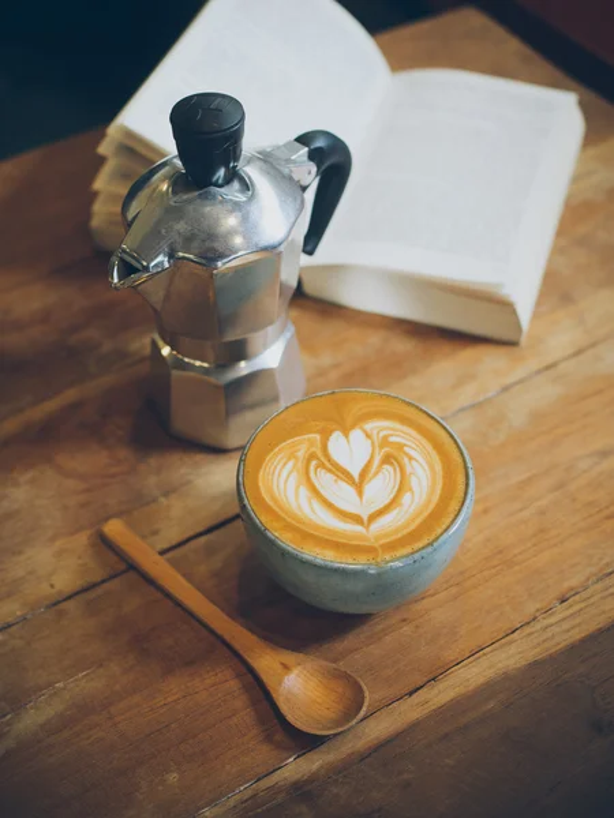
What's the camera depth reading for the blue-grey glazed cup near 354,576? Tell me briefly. About 21.2 inches from the camera.
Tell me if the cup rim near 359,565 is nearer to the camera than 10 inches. no
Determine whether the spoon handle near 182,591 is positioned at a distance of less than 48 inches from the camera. yes
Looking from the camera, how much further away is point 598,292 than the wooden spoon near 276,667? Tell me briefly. I'd say 6.5 inches.
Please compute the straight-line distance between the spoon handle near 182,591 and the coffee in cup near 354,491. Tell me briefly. Approximately 3.6 inches.
